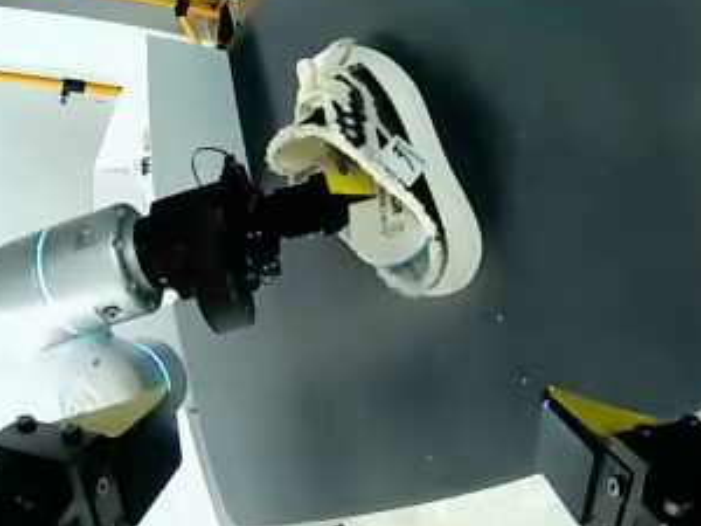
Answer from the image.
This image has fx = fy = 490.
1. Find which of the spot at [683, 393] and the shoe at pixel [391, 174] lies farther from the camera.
the shoe at pixel [391, 174]
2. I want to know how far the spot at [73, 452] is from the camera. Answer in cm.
7.2 centimetres
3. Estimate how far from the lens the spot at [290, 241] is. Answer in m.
0.565 metres
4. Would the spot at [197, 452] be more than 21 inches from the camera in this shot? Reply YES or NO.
YES
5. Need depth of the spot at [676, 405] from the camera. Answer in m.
0.247 metres
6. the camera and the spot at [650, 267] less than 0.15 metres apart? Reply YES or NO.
NO
